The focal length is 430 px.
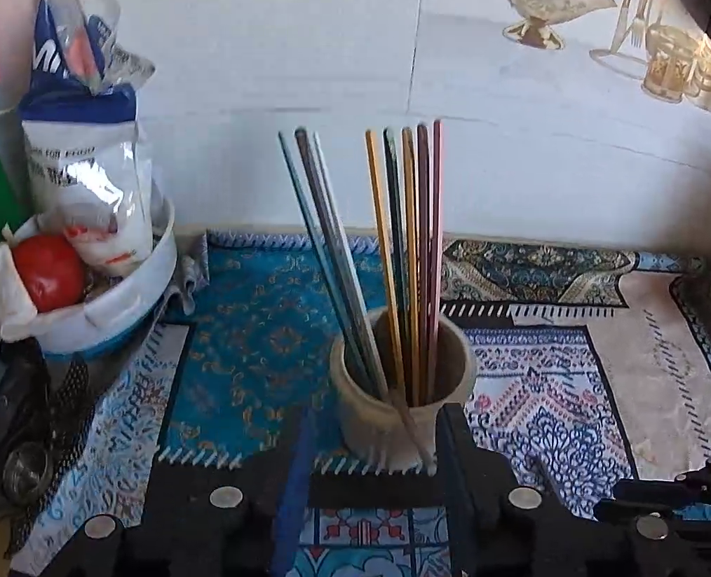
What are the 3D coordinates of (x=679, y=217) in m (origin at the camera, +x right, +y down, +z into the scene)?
(0.384, -0.091, 0.405)

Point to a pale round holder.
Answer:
[402, 397]

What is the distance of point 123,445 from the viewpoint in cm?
30.9

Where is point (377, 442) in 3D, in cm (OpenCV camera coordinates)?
(1.4, 10.2, 27.3)

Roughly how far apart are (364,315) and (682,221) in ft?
1.378

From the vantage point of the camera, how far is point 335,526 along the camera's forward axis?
274 millimetres

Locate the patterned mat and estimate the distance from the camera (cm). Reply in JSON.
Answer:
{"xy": [265, 348], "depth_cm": 38.9}

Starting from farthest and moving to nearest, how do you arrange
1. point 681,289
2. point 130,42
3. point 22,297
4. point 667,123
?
point 681,289 → point 667,123 → point 130,42 → point 22,297

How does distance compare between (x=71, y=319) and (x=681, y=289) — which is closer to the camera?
(x=71, y=319)

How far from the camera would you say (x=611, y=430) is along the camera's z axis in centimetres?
32.7

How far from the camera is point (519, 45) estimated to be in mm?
305

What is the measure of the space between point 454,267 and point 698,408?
320 mm

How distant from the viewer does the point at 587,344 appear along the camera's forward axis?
0.402 meters

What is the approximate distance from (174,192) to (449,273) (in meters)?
0.311

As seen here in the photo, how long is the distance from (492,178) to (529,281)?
0.443ft

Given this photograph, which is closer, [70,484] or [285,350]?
[70,484]

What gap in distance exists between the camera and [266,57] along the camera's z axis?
326 mm

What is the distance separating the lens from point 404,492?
296mm

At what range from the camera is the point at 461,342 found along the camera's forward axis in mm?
280
